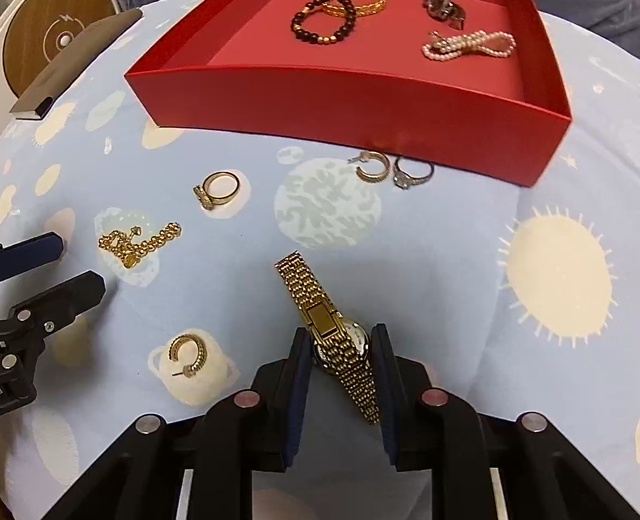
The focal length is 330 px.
The gold watch at pixel column 333, row 337 has a depth from the camera of 122 millimeters.
From the viewpoint of this photo, the spot at column 264, row 482 is 111 millimeters away.
The spot at column 234, row 78 and the gold watch at pixel column 333, row 337 are 128 millimeters apart.
The spot at column 117, row 319 appears at a camera distance of 149 millimeters.
The distance between the camera and the spot at column 242, row 293 comes out to 144 millimeters.
The photo places the spot at column 234, row 78 at a depth of 141 millimeters.
The spot at column 590, row 352 is at a depth of 107 millimeters.
